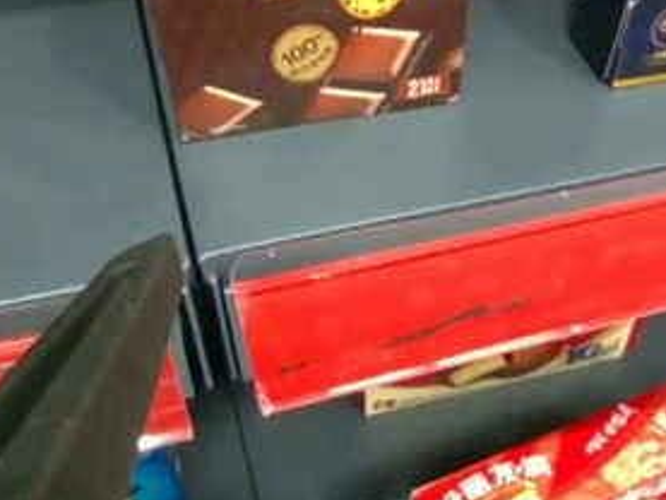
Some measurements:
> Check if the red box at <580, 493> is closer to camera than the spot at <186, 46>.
No
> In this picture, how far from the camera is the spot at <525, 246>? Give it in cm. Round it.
21
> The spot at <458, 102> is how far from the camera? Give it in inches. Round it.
9
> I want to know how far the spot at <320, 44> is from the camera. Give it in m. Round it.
0.21
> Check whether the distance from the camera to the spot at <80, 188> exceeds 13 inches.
No
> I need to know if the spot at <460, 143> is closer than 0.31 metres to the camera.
Yes
